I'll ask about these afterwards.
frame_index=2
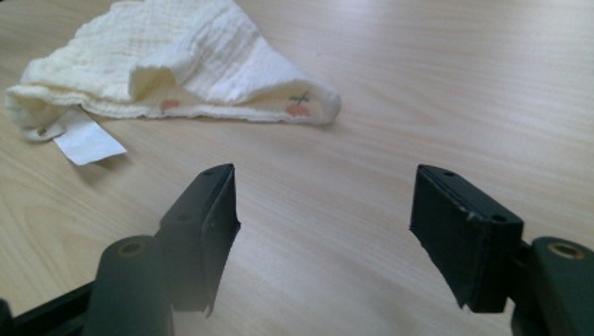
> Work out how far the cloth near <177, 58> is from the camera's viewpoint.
210 mm
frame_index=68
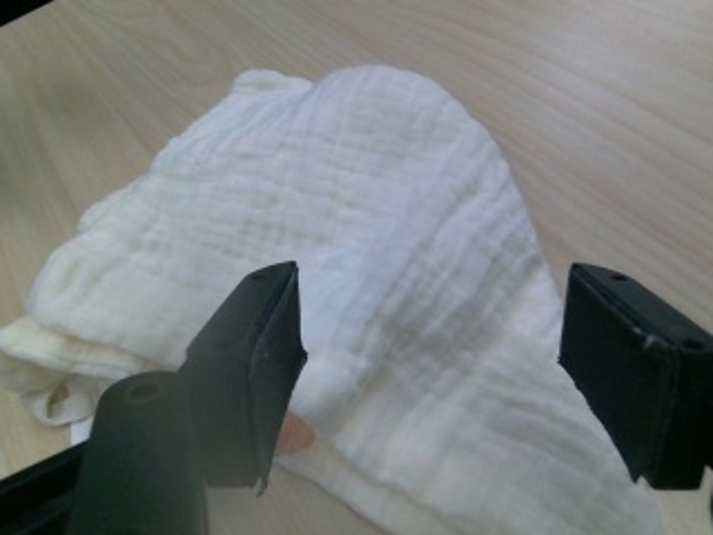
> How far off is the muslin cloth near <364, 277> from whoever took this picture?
146 mm
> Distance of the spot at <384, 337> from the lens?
137 mm
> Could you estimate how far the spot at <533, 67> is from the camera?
230 mm
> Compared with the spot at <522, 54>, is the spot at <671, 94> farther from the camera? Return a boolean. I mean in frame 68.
false
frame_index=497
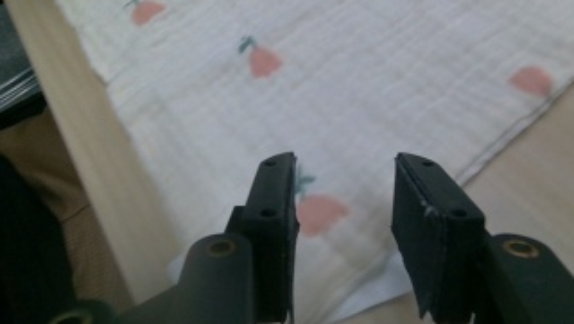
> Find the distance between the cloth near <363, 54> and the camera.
166 mm
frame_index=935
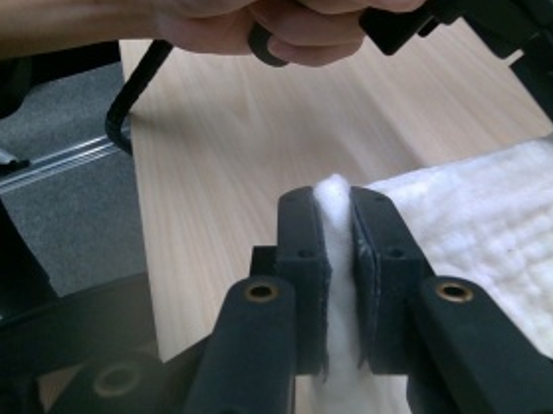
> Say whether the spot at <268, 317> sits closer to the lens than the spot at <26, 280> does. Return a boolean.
true
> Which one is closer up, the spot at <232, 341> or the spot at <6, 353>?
the spot at <232, 341>
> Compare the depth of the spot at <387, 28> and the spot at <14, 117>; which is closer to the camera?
the spot at <387, 28>
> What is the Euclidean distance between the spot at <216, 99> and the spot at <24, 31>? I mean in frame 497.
138 mm
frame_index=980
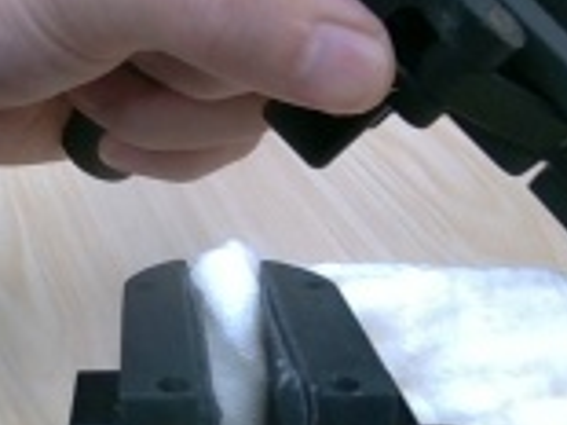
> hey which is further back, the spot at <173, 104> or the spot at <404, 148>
the spot at <404, 148>
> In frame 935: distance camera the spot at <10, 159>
1319 mm
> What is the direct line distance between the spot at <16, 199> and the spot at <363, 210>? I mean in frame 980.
146 mm
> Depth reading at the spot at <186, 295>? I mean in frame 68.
175 mm
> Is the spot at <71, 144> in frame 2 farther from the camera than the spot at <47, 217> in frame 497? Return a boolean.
false
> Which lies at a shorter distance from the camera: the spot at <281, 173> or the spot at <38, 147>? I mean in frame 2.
the spot at <281, 173>
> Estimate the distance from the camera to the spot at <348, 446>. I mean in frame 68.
147 mm
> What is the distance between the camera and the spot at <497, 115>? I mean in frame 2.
189 mm
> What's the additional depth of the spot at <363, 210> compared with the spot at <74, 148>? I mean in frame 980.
124 mm
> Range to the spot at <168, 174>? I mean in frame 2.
188 mm
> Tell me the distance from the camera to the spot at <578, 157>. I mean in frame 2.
163 mm
